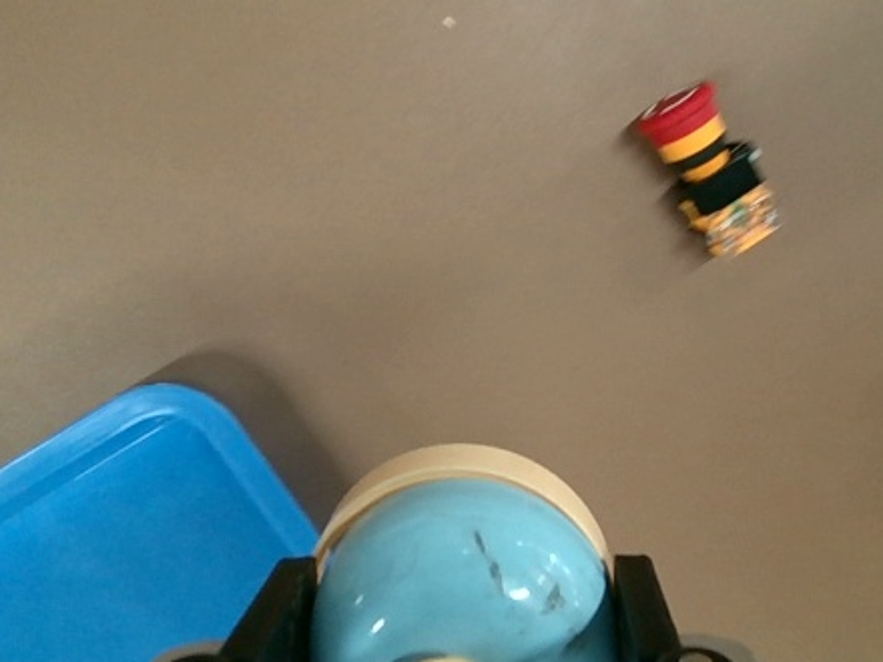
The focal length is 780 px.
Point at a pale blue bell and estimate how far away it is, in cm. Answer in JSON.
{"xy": [456, 616], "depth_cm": 12.8}
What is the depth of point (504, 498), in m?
0.142
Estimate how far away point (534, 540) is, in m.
0.137
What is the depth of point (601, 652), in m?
0.137
